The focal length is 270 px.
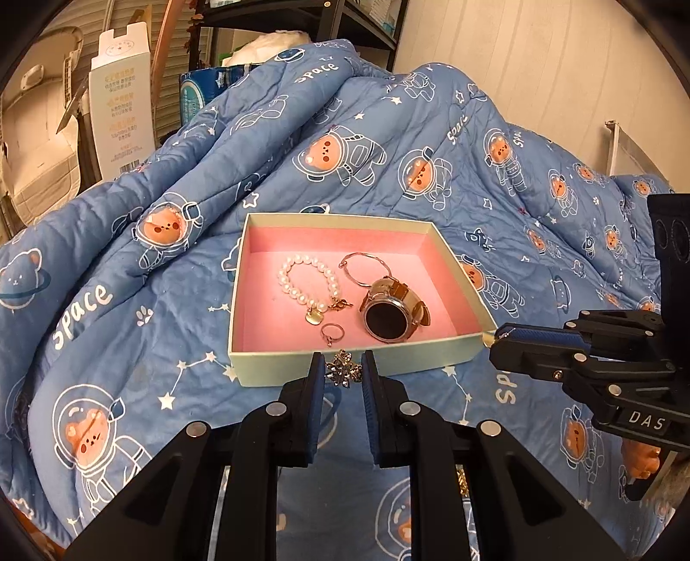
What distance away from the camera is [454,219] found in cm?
37.9

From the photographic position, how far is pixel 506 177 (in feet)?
1.315

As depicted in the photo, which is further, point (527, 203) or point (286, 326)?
point (527, 203)

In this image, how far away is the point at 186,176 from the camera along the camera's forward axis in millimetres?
218

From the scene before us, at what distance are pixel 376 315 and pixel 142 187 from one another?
0.854 ft

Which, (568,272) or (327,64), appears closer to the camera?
(327,64)

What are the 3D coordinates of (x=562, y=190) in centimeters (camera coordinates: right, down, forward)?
(47.2, -21.8, 39.7)

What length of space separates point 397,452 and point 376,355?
100mm

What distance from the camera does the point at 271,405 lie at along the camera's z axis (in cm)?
8.0

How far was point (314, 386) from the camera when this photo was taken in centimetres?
9.3

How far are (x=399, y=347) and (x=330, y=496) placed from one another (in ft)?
0.352

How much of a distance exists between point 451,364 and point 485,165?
0.369 meters

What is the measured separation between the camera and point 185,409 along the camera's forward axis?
14.1cm

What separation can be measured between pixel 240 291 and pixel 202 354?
0.186 feet

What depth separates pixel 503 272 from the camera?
1.074ft

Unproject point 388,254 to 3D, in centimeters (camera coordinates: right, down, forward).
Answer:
(5.1, -4.2, 30.1)

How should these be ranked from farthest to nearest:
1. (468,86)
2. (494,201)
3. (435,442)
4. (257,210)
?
(494,201) → (468,86) → (257,210) → (435,442)

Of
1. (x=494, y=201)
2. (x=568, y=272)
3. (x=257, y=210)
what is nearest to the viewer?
(x=257, y=210)

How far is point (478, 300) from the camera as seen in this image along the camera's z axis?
20.8cm

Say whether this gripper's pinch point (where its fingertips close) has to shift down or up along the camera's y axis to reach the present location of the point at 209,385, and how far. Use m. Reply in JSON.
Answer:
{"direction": "down", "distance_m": 0.032}

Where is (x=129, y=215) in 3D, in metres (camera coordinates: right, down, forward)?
(-0.207, -0.072, 0.184)

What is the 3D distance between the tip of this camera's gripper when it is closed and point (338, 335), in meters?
0.086

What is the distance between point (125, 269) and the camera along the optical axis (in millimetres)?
166

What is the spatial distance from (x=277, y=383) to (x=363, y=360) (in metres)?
0.086

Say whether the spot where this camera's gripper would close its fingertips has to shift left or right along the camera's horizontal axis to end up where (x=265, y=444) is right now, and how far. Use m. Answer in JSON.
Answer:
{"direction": "left", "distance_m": 0.022}

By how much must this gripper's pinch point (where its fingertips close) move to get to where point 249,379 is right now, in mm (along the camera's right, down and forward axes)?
(-63, 24, 31)

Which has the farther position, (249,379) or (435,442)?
(249,379)
